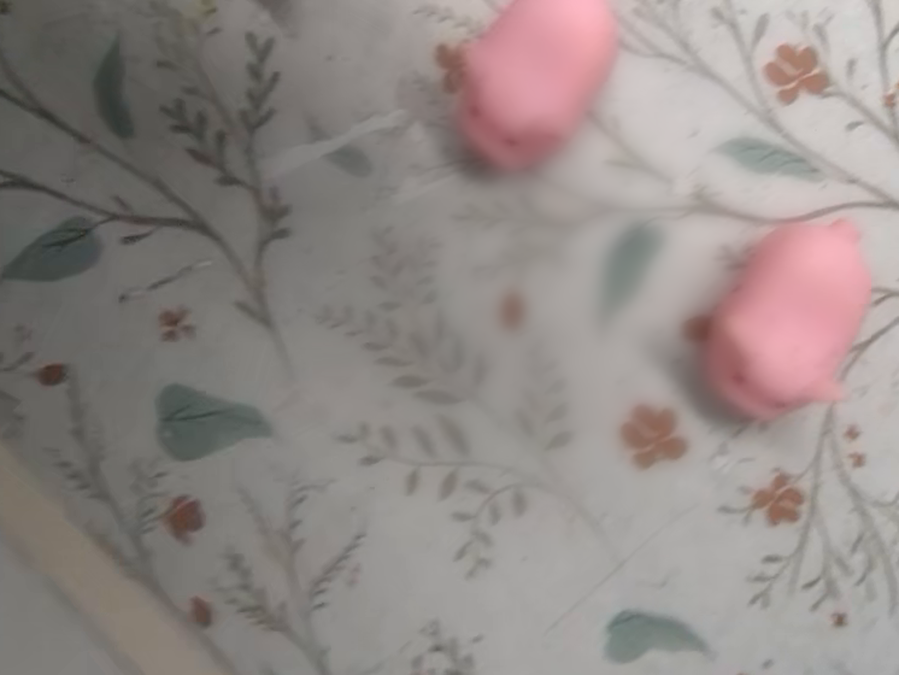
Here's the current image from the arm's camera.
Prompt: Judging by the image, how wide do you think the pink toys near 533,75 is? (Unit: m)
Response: 0.030m

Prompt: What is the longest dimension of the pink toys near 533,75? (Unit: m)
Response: 0.046m

